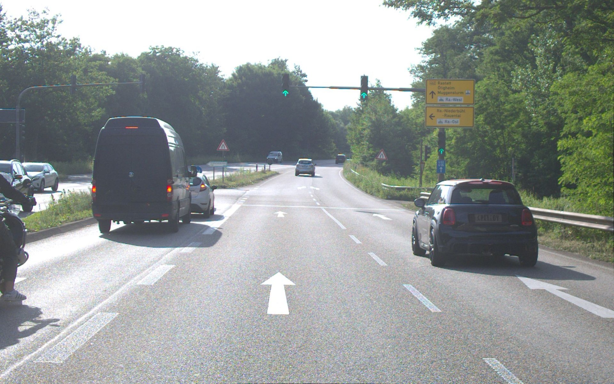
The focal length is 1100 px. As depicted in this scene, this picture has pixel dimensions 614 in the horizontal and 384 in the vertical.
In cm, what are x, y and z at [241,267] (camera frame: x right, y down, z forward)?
(-102, 127, 1768)

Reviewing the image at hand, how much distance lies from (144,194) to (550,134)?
4920 cm

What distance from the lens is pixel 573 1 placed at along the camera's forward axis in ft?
84.8

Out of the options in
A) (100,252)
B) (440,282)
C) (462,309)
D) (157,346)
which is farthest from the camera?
(100,252)

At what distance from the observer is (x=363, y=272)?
16.9 m

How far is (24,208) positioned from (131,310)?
70.7 inches

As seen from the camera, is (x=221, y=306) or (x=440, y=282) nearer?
(x=221, y=306)

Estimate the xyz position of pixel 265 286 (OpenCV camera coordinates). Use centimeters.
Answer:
(-53, 132, 1481)

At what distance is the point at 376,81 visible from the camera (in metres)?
51.6

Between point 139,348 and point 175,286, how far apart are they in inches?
194

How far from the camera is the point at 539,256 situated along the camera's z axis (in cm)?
1677

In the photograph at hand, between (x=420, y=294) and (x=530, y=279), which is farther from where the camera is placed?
(x=530, y=279)

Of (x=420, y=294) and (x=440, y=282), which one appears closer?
(x=420, y=294)

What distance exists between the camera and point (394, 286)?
49.5 feet

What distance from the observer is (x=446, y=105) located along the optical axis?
2027 inches

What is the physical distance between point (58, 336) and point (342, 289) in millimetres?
5123

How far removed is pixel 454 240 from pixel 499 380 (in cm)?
851

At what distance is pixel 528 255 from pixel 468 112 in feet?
115

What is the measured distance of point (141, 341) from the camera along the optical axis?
32.5ft

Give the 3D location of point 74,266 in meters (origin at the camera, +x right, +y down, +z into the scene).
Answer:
(-3.71, 1.25, 17.61)

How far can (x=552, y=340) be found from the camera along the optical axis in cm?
1034

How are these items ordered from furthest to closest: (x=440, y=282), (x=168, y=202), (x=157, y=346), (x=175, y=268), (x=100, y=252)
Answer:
(x=168, y=202) → (x=100, y=252) → (x=175, y=268) → (x=440, y=282) → (x=157, y=346)

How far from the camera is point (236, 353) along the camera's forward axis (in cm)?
941
